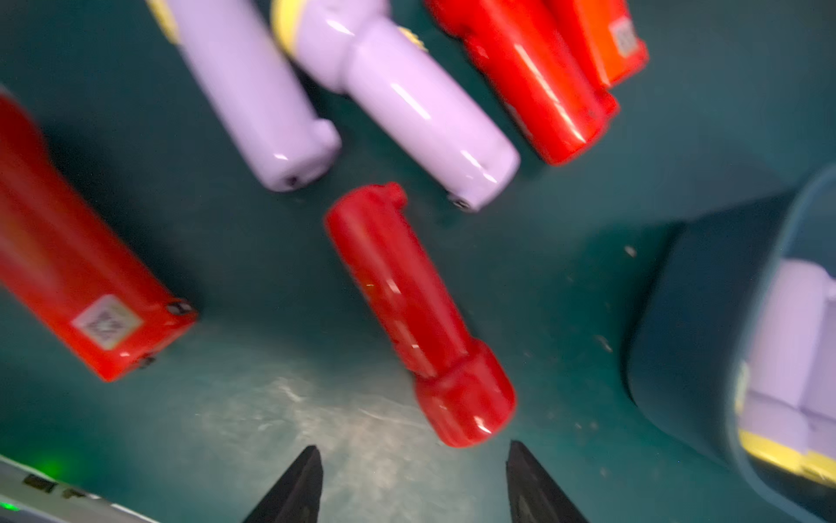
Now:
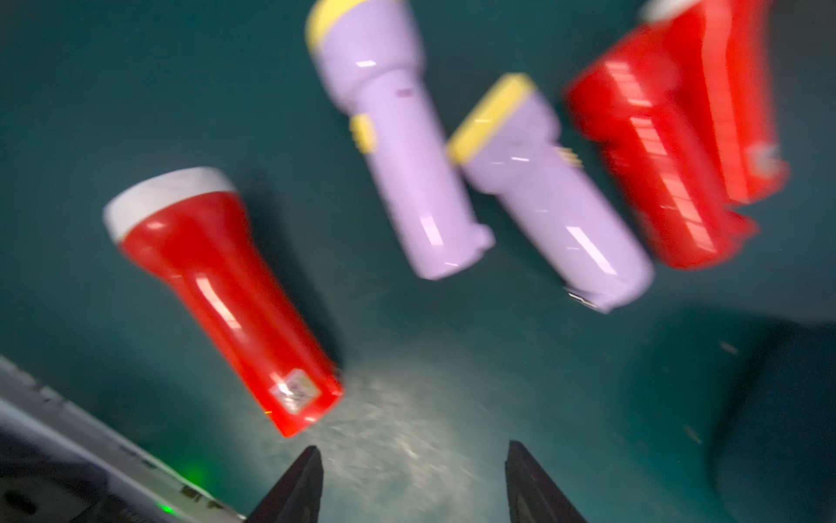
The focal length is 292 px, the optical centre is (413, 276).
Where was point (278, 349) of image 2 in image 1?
[79, 275]
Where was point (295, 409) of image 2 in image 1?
[109, 343]
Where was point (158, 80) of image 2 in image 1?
out of view
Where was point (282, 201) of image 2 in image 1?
[100, 120]
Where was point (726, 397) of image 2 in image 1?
[632, 301]
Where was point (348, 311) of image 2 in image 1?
[199, 243]
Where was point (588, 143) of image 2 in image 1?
[452, 41]
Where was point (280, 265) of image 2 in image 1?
[106, 195]
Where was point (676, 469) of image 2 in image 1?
[590, 382]
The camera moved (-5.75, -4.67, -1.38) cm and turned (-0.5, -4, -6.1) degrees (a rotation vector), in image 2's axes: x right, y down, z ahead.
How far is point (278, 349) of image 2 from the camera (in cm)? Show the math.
Match in image 1: (79, 275)
Lens distortion: small
Corrected for the turn = (79, 275) rotated by (0.5, 4, 6.1) degrees = (124, 241)
Parallax in x = 124 - 278 = -154 px
Pixels from centre = 124 - 413 = -289 px
Depth = (focal length * move right - pixels from centre * move ahead) / parallax = (292 * (-5.75) - (-289) * (-1.38)) / (-154) = (-1679 - 398.82) / (-154) = -2077.82 / (-154) = 13.5 cm
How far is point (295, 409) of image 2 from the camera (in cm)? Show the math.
Match in image 1: (109, 343)
Lens distortion: small, but non-square pixels can throw off triangulation
Estimated depth ≈ 13.7 cm
